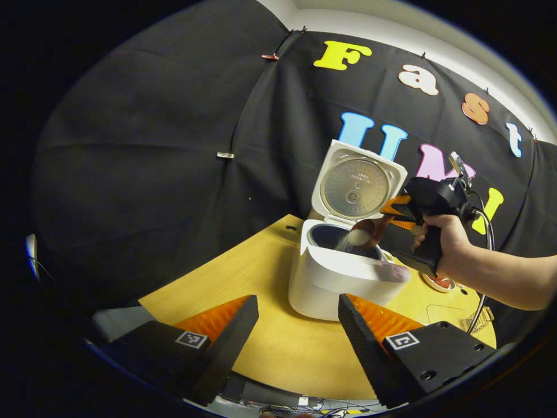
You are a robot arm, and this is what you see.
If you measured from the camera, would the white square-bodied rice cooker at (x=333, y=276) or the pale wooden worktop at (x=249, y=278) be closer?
It looks like the white square-bodied rice cooker is nearer.

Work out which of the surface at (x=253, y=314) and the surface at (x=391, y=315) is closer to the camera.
Going with the surface at (x=391, y=315).

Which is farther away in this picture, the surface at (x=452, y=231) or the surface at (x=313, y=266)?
The surface at (x=313, y=266), it's more distant.

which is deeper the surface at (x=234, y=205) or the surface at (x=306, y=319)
Farther: the surface at (x=234, y=205)

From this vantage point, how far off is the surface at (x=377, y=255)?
About 41.7 cm from the camera.

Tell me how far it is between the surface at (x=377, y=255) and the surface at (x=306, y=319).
I'd say 25.5 cm.

